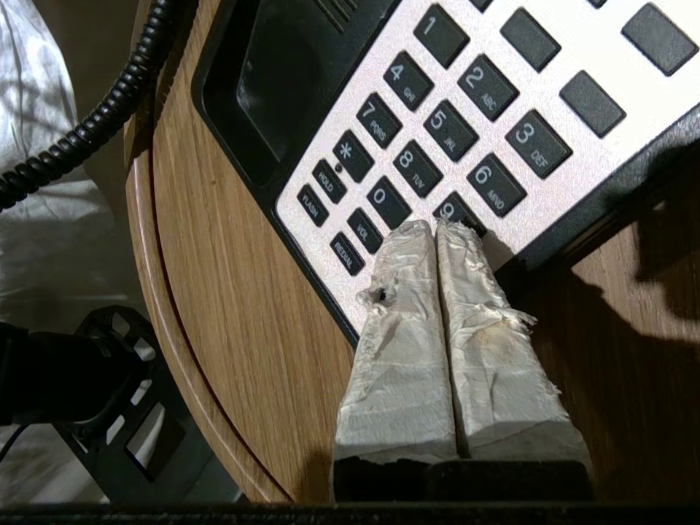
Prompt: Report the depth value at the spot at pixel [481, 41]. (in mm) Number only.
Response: 117

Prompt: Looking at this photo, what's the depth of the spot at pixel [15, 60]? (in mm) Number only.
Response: 376

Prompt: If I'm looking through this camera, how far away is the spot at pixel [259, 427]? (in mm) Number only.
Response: 259

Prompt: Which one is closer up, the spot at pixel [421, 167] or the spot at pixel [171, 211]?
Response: spot at pixel [421, 167]

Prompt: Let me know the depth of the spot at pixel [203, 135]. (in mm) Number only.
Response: 263

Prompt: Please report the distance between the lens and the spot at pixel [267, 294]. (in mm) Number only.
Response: 247

